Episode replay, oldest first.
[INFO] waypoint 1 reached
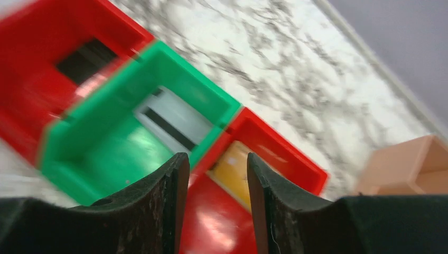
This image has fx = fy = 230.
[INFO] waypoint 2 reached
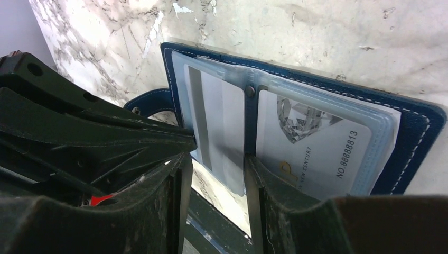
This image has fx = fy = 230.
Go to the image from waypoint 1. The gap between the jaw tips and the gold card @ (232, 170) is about 5.5 inches.
